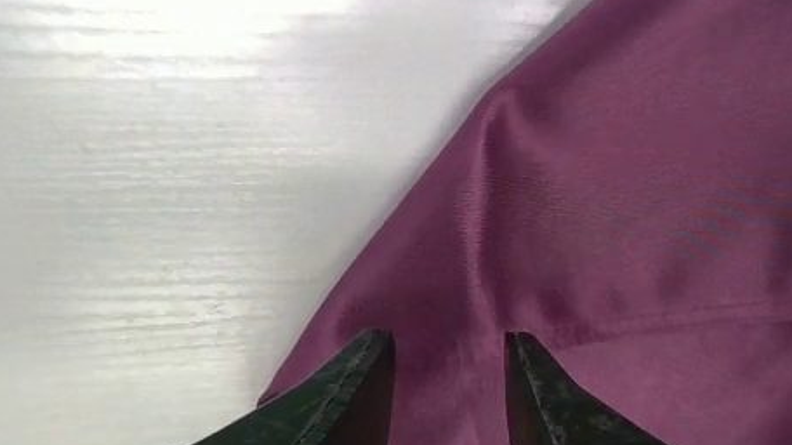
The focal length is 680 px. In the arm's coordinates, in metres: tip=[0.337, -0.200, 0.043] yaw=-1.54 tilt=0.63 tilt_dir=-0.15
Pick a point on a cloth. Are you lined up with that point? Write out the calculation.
Cloth: at (739, 190)
Spot straight below the gripper: (435, 303)
Offset right in the picture ≈ 0.081 m
Offset up in the picture ≈ 0.028 m
Picture right, in the arm's axes = (cos(yaw), sin(yaw)) = (cos(-1.54), sin(-1.54)) = (0.031, -1.000)
Picture up, in the arm's axes = (-sin(yaw), cos(yaw)) = (1.000, 0.031)
Move = offset right × picture right + offset up × picture up = 0.081 × (0.031, -1.000) + 0.028 × (1.000, 0.031) = (0.031, -0.080) m
Goal = tip + move = (0.337, -0.200) + (0.031, -0.080) = (0.368, -0.280) m
Distance to move = √(0.031² + (-0.080)²) = 0.086 m
Lined up (within 0.02 m)? 0.086 ≥ 0.02, so no
